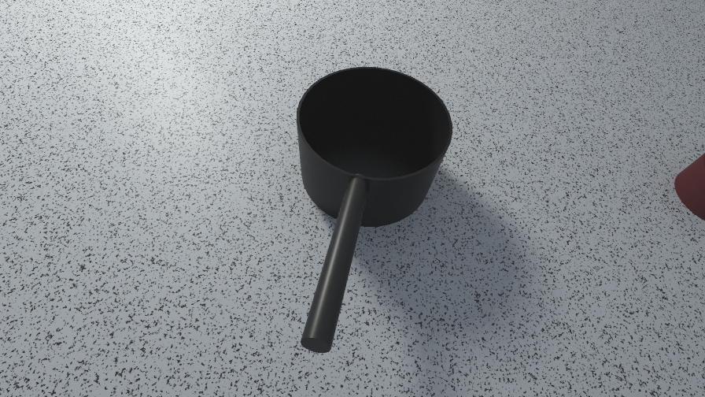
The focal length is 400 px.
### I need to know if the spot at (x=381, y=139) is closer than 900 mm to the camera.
Yes.

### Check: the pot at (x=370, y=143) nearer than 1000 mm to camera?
Yes.

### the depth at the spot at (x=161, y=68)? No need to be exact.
About 588 mm.

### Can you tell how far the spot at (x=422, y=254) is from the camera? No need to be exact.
About 449 mm.

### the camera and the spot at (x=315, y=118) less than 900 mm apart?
Yes.

